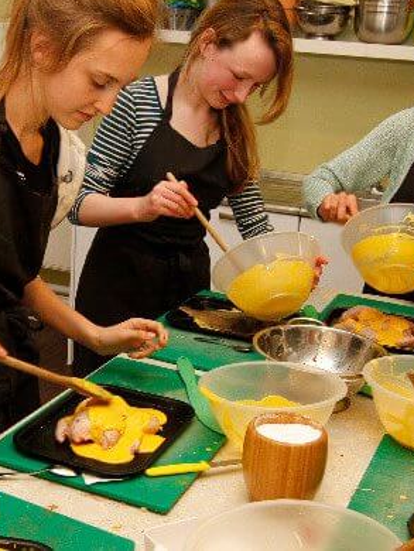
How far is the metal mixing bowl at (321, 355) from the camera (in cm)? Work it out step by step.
Opposite edges: (260, 330), (352, 398)
Actual size ≈ 22.3 cm
Size in the image = √((352 − 260)² + (398 − 330)²) = 114 px
Focal length ≈ 700 px
Distance from the camera = focal length × actual size / size in the image = 700 × 22.3 / 114 = 136.9 cm
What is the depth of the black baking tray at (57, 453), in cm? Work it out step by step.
Opposite edges: (13, 441), (193, 410)
Actual size ≈ 27.8 cm
Size in the image = √((193 − 13)² + (441 − 410)²) = 183 px
Distance from the camera = focal length × actual size / size in the image = 700 × 27.8 / 183 = 106.3 cm
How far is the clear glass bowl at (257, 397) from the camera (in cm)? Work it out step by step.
Opposite edges: (216, 420), (343, 379)
Actual size ≈ 21.8 cm
Size in the image = √((343 − 216)² + (420 − 379)²) = 133 px
Distance from the camera = focal length × actual size / size in the image = 700 × 21.8 / 133 = 114.7 cm
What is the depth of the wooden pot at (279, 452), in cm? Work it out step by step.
Opposite edges: (284, 413), (284, 499)
Actual size ≈ 11.1 cm
Size in the image = 499 − 413 = 86 px
Distance from the camera = focal length × actual size / size in the image = 700 × 11.1 / 86 = 90.3 cm
